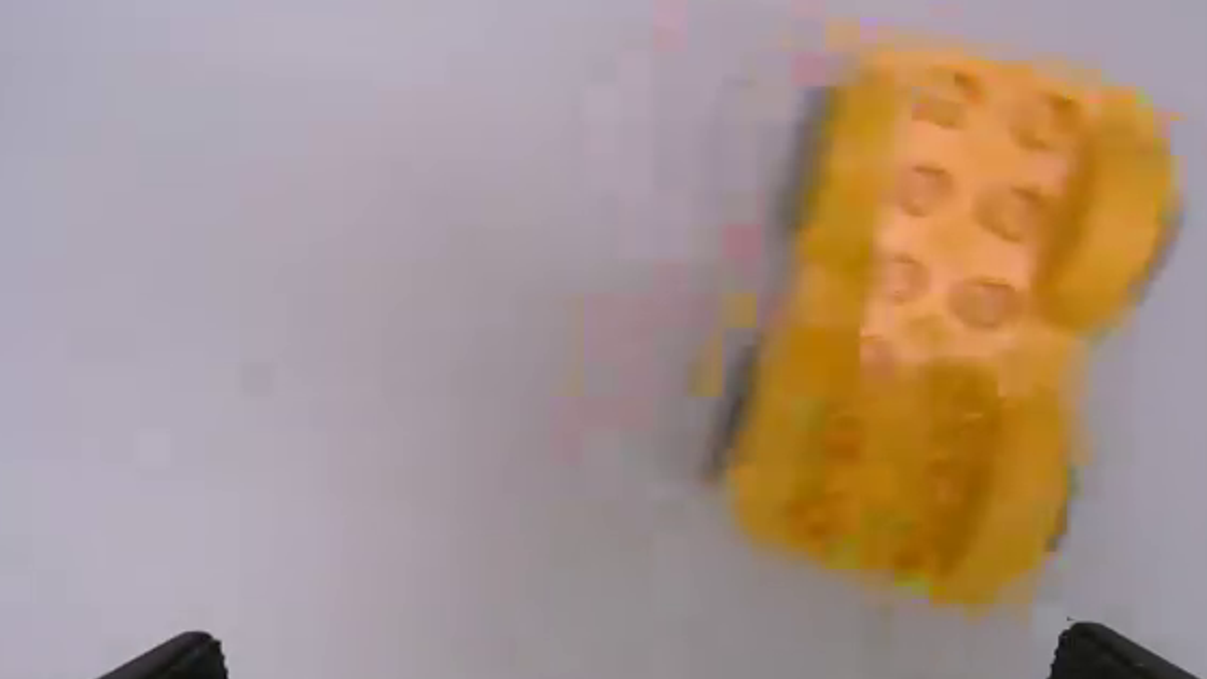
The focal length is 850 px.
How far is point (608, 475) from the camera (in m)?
0.17
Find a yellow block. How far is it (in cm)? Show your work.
Location: (945, 309)
Endpoints: (881, 578), (1027, 64)
Span in the image = sqrt((1027 - 881)^2 + (578 - 64)^2) = 534 px
Actual span ≈ 8.2 cm
Distance from the camera = focal length * actual span / span in the image = 850 * 8.2 / 534 = 13.1 cm
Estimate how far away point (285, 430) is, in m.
0.18
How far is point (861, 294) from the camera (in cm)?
12.8
